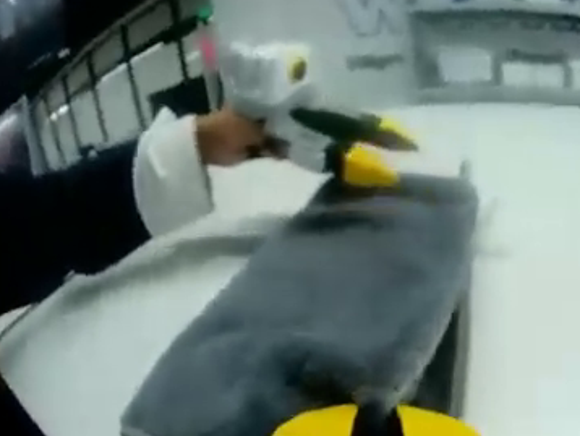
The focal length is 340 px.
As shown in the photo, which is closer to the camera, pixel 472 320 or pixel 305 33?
pixel 472 320

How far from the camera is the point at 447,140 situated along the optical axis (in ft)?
2.02

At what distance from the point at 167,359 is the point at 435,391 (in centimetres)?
15.9

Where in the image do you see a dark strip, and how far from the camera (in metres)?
(452,341), 0.188 metres

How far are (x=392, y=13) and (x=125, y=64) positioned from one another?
3525 mm

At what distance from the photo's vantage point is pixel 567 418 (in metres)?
0.11

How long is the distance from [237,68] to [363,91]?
2672 millimetres

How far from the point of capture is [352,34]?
99.70 inches

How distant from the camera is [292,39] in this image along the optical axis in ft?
8.78

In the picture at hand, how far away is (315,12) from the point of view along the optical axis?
2.53 meters

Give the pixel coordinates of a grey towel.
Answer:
(313, 292)

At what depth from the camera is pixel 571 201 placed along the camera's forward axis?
0.30 meters

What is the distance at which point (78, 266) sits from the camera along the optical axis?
368 millimetres

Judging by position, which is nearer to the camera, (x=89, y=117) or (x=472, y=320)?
(x=472, y=320)

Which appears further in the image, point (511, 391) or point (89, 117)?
point (89, 117)

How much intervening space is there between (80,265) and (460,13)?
2.81 metres

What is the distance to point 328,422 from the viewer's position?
9.0 cm

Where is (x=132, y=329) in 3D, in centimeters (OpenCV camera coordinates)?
(-15.4, 9.9, 29.0)

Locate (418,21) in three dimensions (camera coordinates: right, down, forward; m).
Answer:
(0.881, -1.523, 2.179)
